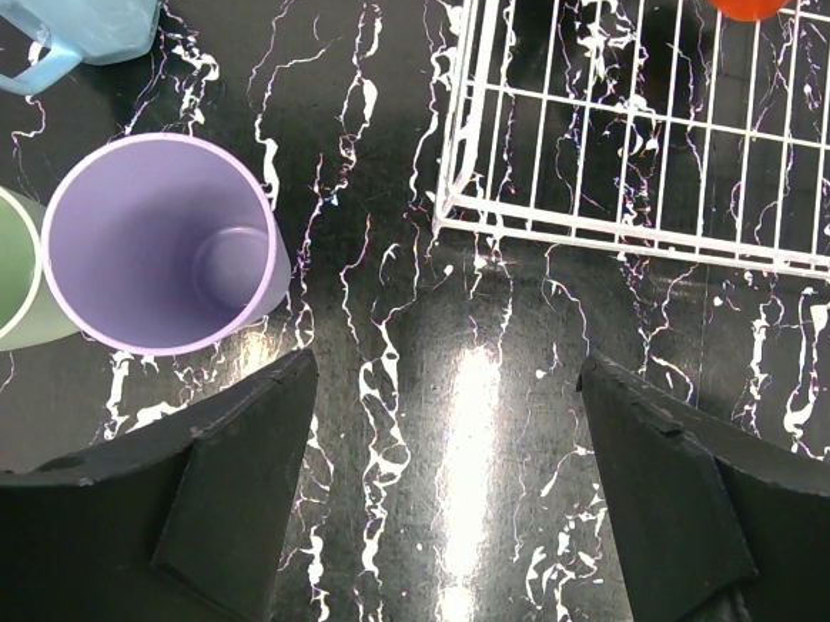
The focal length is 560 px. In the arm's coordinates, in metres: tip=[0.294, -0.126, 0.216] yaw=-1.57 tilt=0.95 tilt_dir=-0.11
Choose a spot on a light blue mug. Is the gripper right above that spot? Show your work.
Light blue mug: pixel (87, 2)
Going straight down, the gripper lands at: (406, 349)
Offset right in the image: about -0.161 m
Offset up in the image: about 0.167 m
Image right, in the arm's axes = (cos(yaw), sin(yaw)) = (cos(-1.57), sin(-1.57)) = (0.001, -1.000)
Image up, in the arm's axes = (-sin(yaw), cos(yaw)) = (1.000, 0.001)
Move = offset right * image right + offset up * image up = -0.161 * (0.001, -1.000) + 0.167 * (1.000, 0.001) = (0.167, 0.161) m
New position = tip + move = (0.294, -0.126) + (0.167, 0.161) = (0.461, 0.035) m
Distance to move = sqrt(0.167^2 + 0.161^2) = 0.232 m
Lined up (within 0.02 m)? 0.232 >= 0.02, so no
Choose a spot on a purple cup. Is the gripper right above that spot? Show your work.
Purple cup: pixel (166, 256)
Going straight down, the gripper lands at: (406, 349)
Offset right in the image: about -0.135 m
Offset up in the image: about 0.051 m
Image right, in the arm's axes = (cos(yaw), sin(yaw)) = (cos(-1.57), sin(-1.57)) = (0.001, -1.000)
Image up, in the arm's axes = (-sin(yaw), cos(yaw)) = (1.000, 0.001)
Move = offset right * image right + offset up * image up = -0.135 * (0.001, -1.000) + 0.051 * (1.000, 0.001) = (0.051, 0.135) m
New position = tip + move = (0.294, -0.126) + (0.051, 0.135) = (0.345, 0.009) m
Distance to move = sqrt(0.051^2 + 0.135^2) = 0.144 m
Lined up (within 0.02 m)? 0.144 >= 0.02, so no
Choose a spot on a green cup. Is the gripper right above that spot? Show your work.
Green cup: pixel (33, 318)
Going straight down, the gripper lands at: (406, 349)
Offset right in the image: about -0.167 m
Offset up in the image: about 0.014 m
Image right, in the arm's axes = (cos(yaw), sin(yaw)) = (cos(-1.57), sin(-1.57)) = (0.001, -1.000)
Image up, in the arm's axes = (-sin(yaw), cos(yaw)) = (1.000, 0.001)
Move = offset right * image right + offset up * image up = -0.167 * (0.001, -1.000) + 0.014 * (1.000, 0.001) = (0.014, 0.167) m
New position = tip + move = (0.294, -0.126) + (0.014, 0.167) = (0.308, 0.041) m
Distance to move = sqrt(0.014^2 + 0.167^2) = 0.168 m
Lined up (within 0.02 m)? 0.168 >= 0.02, so no
